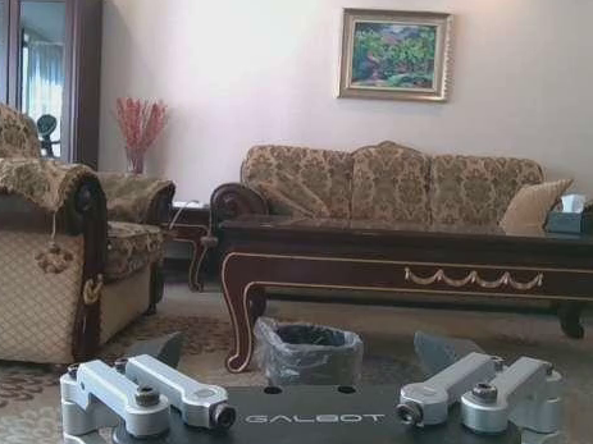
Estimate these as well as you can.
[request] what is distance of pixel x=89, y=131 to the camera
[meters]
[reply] 3.513 m.
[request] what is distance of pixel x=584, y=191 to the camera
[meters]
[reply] 3.639 m.
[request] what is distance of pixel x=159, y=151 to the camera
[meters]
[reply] 3.719 m.
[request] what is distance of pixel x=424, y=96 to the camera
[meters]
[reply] 3.709 m.
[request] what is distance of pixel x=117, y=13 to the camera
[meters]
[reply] 3.666 m.
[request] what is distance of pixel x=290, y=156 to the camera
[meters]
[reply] 3.452 m.
